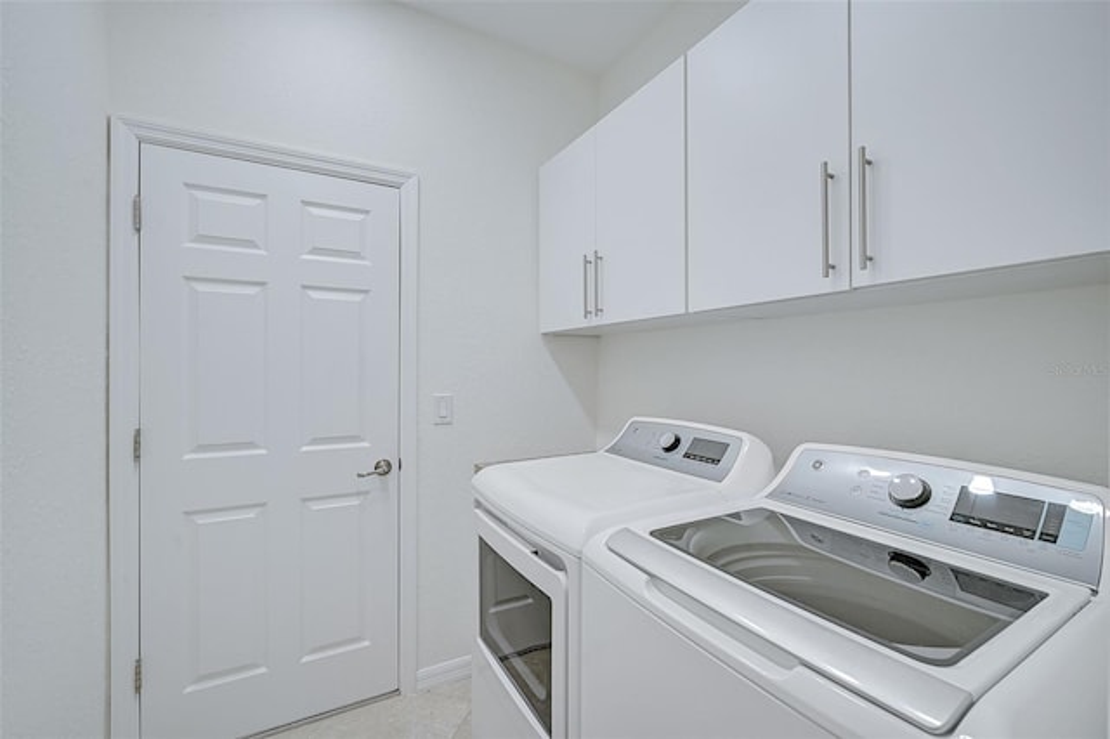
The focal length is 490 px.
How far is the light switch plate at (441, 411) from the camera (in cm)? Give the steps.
Opposite edges: (442, 393), (442, 425)
Actual size ≈ 13.7 cm
Size in the image = 425 − 393 = 32 px
Depth = focal length × actual size ÷ size in the image = 490 × 13.7 ÷ 32 = 209.8 cm
